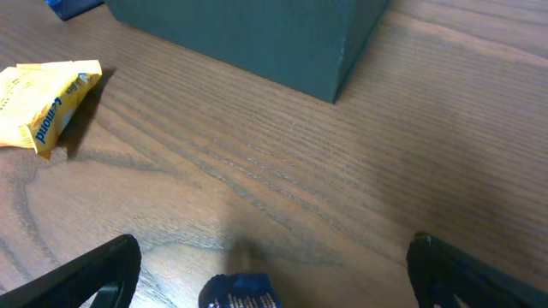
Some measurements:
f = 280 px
Input: Give me the depth of the blue packet at (238, 290). Measure in centimeters. Just the number.
Output: 11.9
Input: In the gripper's own coordinates, how far up or down is the box at (295, 41) from its approach axis in centimeters?
Output: up by 6.4
Input: Lateral offset direction of the blue packet at (238, 290) relative to the TCP: left or right?
Output: left
Input: In which lateral direction, left or right, does the yellow packet at (44, 88) sit relative to the gripper?
Output: left
Input: Does the hand have to go higher or lower in its camera image to point at the yellow packet at (44, 88)?
Output: up
Input: Is the yellow packet at (44, 88) beyond where the jaws end up after a 25 centimeters advance along their pointing direction?
Output: no
Input: How far to the left or right of where the gripper is pointing is the box at (295, 41) in centimeters?
Output: right by 1.3
